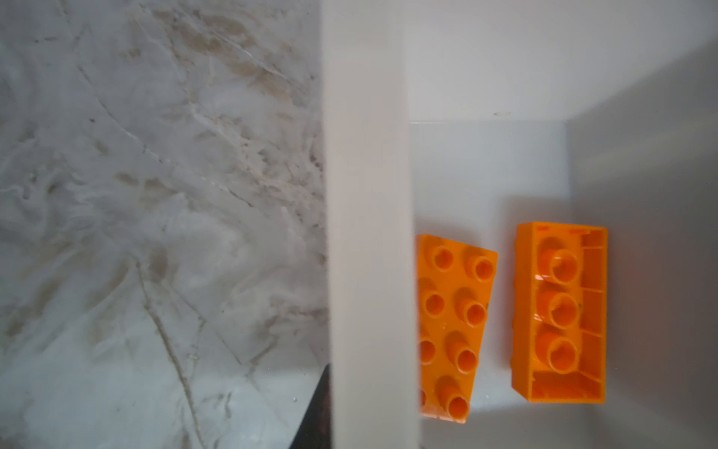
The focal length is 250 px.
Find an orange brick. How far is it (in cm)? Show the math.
Pixel: (559, 281)
Edge pixels: (557, 402), (560, 223)
Size in pixels = sqrt((560 - 557)^2 + (402 - 223)^2) = 179 px
Physical size ≈ 6.5 cm
Depth = focal length * physical size / size in pixels = 250 * 6.5 / 179 = 9.1 cm
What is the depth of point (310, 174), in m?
0.122
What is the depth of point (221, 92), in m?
0.121
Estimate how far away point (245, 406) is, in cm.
11.7
